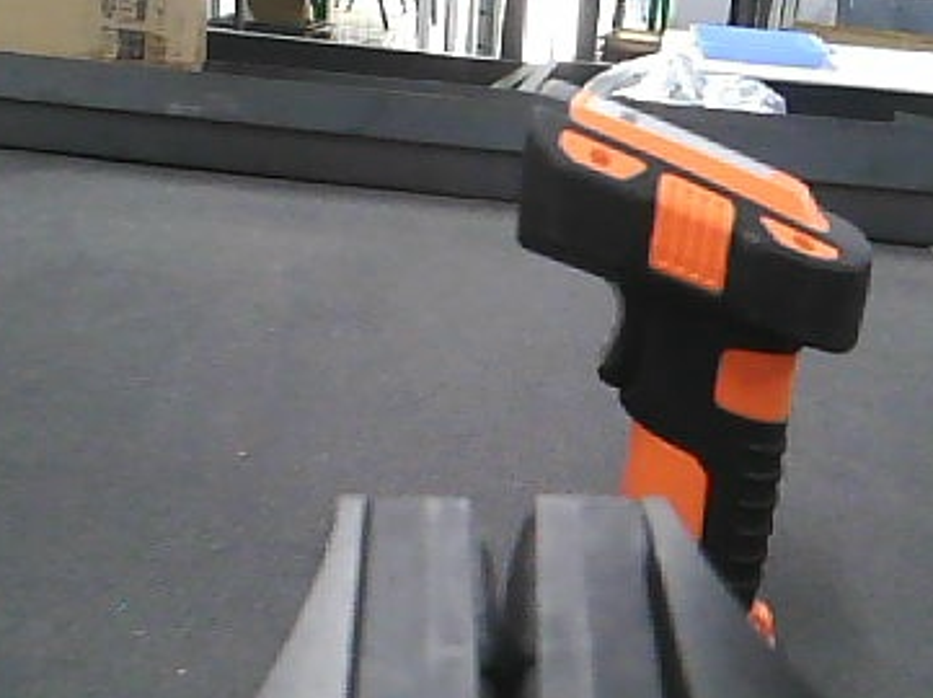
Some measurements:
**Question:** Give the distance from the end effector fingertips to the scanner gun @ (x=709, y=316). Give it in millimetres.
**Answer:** 234 millimetres.

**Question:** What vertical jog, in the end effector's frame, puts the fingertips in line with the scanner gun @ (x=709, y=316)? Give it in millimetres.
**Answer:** Down by 71 millimetres.

